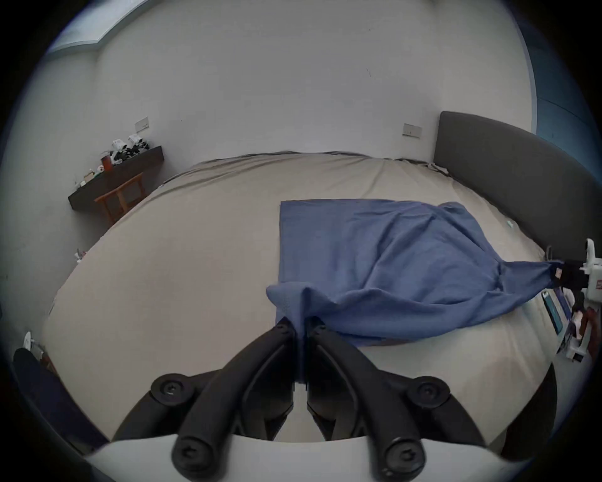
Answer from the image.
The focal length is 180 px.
Is point column 229, row 329 less than 10 cm from the camera? Write 1 for yes and 0 for no. Answer: 0
Along the viewing direction, how far away is point column 405, row 146? Answer: 112.5 cm.
does point column 416, row 142 exceed 60 cm in distance from the camera
Write 1 for yes and 0 for no. Answer: 1
